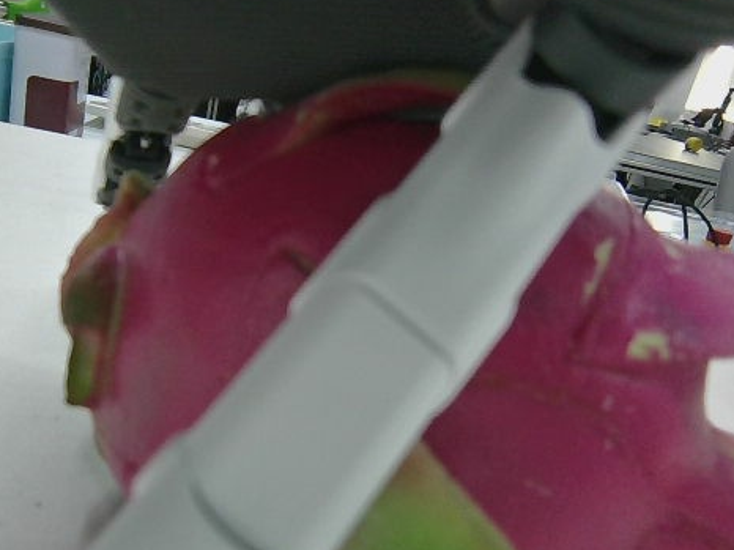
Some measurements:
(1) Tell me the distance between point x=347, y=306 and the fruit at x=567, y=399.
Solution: 4.7 centimeters.
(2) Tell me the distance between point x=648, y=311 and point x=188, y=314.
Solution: 6.3 centimeters.
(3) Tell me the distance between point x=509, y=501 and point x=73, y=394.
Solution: 7.4 centimeters.
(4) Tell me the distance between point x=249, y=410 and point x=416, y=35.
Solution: 4.8 centimeters.
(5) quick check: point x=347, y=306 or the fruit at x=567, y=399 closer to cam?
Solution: Point x=347, y=306.
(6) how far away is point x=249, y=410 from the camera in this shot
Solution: 6.4 centimeters.
